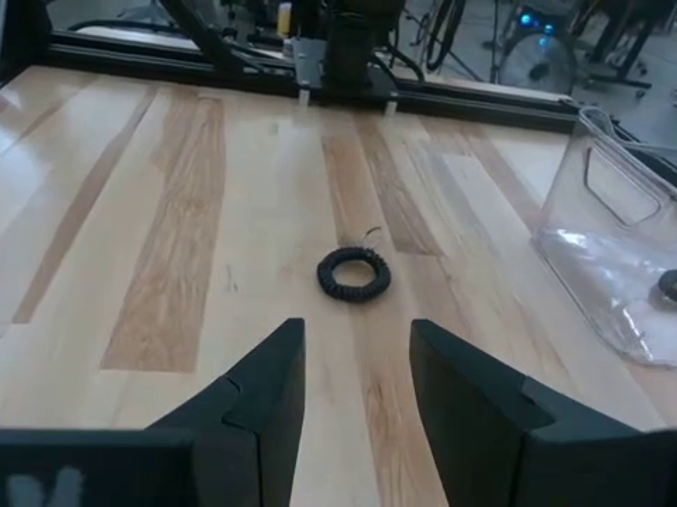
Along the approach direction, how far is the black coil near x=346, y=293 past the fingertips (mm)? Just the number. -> 166
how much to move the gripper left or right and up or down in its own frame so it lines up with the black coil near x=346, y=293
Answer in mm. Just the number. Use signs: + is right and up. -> [7, -66]
